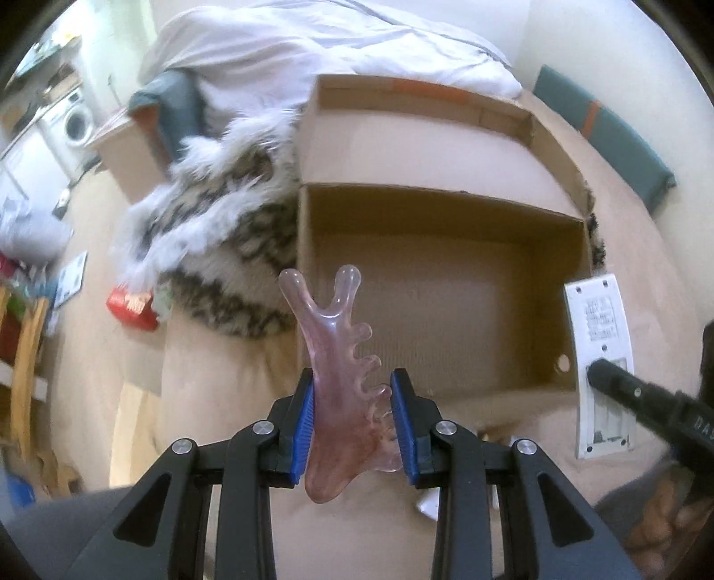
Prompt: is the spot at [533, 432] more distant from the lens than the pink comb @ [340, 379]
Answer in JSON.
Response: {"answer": true}

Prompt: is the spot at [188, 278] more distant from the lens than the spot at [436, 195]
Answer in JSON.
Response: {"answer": true}

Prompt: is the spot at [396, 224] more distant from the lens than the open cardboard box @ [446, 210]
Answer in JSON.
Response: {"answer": true}

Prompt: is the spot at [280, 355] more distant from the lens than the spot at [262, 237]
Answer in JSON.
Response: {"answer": true}

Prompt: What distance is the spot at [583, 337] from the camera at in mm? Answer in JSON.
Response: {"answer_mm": 133}

